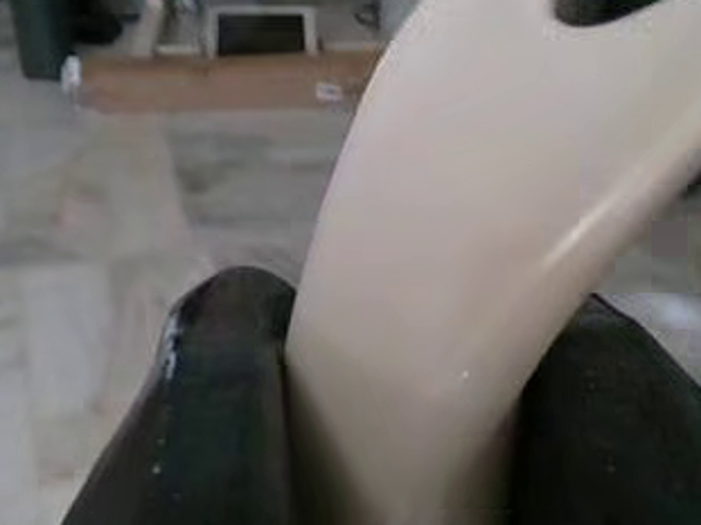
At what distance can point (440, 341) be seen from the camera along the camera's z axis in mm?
64

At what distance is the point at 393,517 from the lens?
2.86 inches

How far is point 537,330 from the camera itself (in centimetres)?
6.3

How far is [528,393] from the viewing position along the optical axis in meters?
0.07

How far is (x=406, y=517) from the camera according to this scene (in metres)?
0.07

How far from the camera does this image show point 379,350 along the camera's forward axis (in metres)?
0.07

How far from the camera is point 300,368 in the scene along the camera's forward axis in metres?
0.07

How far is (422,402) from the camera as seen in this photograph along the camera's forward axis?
6.7 centimetres
